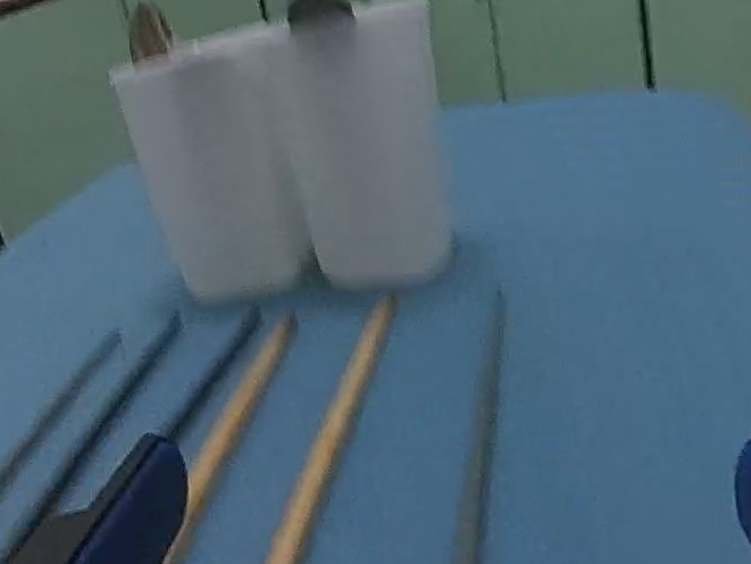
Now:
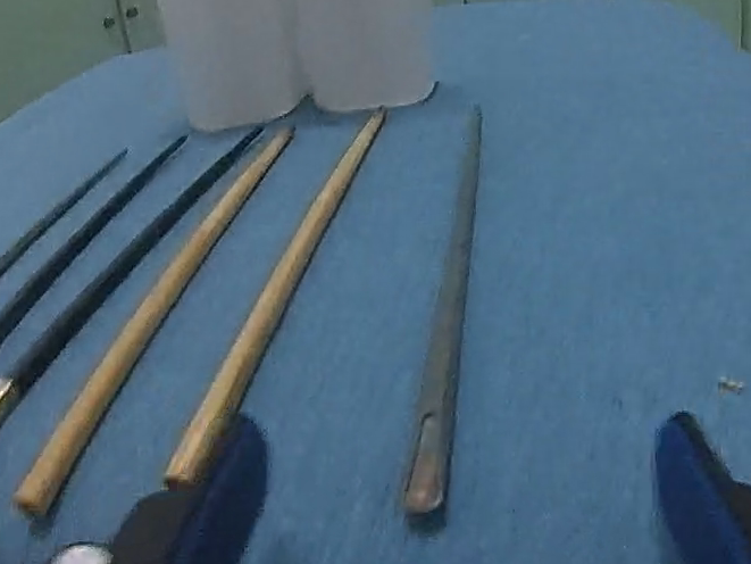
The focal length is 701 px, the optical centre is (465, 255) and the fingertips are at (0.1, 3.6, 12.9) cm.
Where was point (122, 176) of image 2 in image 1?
[115, 374]
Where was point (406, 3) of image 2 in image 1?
[412, 158]
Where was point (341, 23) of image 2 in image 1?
[344, 194]
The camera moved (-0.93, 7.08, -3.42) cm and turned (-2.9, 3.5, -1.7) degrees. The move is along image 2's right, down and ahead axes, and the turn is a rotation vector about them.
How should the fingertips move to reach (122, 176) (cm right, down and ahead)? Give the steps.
Match in image 1: (115, 374)
Lens distortion: too large to triangulate
Depth: about 31.5 cm
Right of the camera: about -16.9 cm
Down from the camera: about -3.9 cm
Offset = (right, down, depth) - fingertips = (-16.9, -3.9, 31.5) - (0.1, 3.6, 12.9) = (-17.0, -7.5, 18.6) cm
Between the fingers? no
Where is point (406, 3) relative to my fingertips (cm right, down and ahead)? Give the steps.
Match in image 1: (412, 158)
Lens distortion: too large to triangulate
Depth: about 33.7 cm
Right of the camera: about -3.0 cm
Down from the camera: about -12.7 cm
Offset = (right, down, depth) - fingertips = (-3.0, -12.7, 33.7) - (0.1, 3.6, 12.9) = (-3.1, -16.3, 20.8) cm
Between the fingers? no
